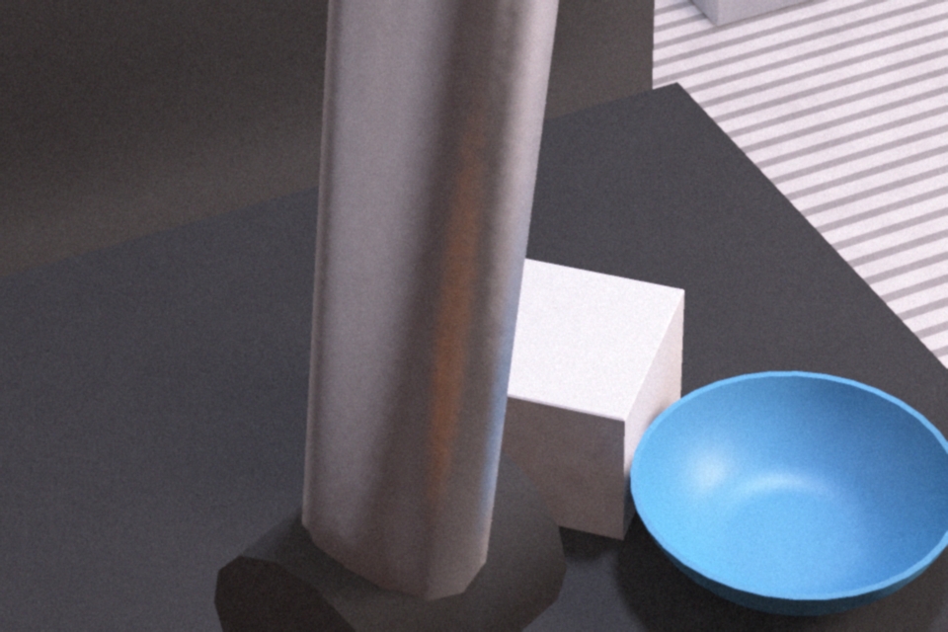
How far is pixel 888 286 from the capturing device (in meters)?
2.30

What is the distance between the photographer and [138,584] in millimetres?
1099

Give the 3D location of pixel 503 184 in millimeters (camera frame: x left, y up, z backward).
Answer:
(-9, 39, -752)

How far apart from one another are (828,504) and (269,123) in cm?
38.8

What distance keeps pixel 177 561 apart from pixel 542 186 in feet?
1.02

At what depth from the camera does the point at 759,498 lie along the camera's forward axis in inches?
44.27

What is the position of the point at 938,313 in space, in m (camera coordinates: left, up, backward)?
(-0.409, 0.002, -2.266)

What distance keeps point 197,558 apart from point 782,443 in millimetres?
261

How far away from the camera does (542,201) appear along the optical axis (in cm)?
130.1

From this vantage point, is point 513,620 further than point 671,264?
No

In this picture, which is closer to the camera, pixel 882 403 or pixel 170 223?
pixel 882 403

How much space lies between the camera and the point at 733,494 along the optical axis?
112.6cm

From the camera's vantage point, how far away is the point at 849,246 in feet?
7.69

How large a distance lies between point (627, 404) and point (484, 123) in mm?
362

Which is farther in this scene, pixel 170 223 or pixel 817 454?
pixel 170 223

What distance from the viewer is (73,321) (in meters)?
1.24

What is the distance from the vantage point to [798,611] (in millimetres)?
1040
